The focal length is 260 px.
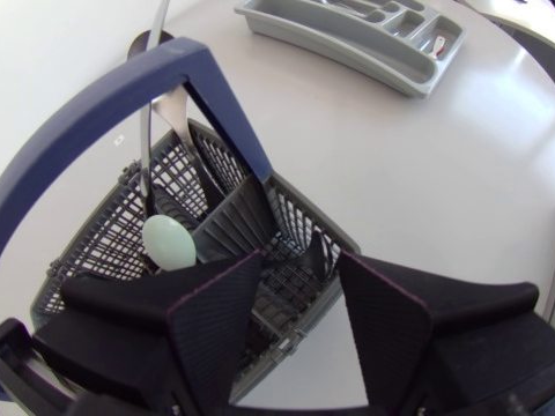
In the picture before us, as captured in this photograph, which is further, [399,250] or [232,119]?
[399,250]

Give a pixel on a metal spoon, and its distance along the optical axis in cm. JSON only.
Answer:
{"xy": [161, 110], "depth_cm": 15.9}

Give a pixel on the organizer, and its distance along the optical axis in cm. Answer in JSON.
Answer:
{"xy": [345, 24], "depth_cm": 33.5}

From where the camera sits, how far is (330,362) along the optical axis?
0.661ft

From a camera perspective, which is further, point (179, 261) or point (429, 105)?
point (429, 105)

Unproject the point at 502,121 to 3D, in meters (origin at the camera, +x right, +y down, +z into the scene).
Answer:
(0.330, -0.122, 0.265)

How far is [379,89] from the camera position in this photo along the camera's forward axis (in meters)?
0.310

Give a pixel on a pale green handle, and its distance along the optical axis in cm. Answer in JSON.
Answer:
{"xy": [172, 244], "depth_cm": 12.3}

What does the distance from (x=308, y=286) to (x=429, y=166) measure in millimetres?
187

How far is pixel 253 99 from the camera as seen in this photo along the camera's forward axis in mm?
330

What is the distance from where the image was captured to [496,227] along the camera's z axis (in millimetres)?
217

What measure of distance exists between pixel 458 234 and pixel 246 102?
305 millimetres

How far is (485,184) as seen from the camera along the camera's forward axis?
238 millimetres

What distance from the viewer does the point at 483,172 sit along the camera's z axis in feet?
0.799

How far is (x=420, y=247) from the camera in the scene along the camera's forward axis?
0.746 feet

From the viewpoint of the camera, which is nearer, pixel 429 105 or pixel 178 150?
pixel 178 150

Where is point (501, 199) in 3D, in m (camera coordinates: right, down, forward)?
(0.263, -0.005, 0.227)

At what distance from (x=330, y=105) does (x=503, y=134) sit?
0.853 feet

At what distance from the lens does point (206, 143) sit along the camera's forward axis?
0.173 meters

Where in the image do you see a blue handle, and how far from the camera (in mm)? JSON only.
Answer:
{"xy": [80, 128], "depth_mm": 51}

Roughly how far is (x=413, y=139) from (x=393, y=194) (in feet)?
0.269
